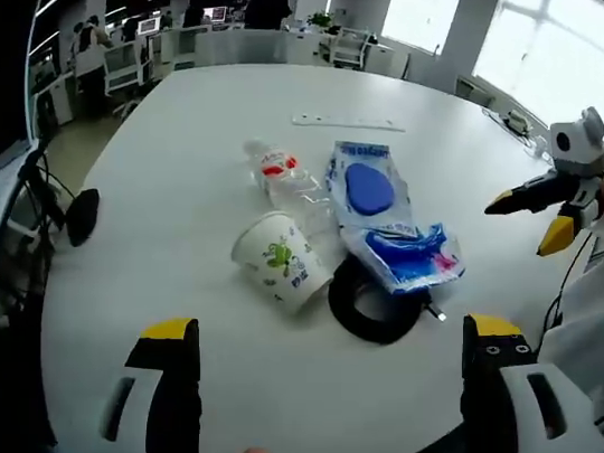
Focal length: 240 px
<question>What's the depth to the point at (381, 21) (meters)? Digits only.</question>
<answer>2.875</answer>
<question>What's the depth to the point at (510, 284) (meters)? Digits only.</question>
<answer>0.258</answer>
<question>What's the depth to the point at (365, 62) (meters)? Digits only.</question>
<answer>2.590</answer>
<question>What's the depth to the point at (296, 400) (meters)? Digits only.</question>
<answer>0.170</answer>
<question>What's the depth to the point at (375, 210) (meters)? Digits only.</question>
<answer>0.310</answer>
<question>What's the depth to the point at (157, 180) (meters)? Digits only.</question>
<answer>0.322</answer>
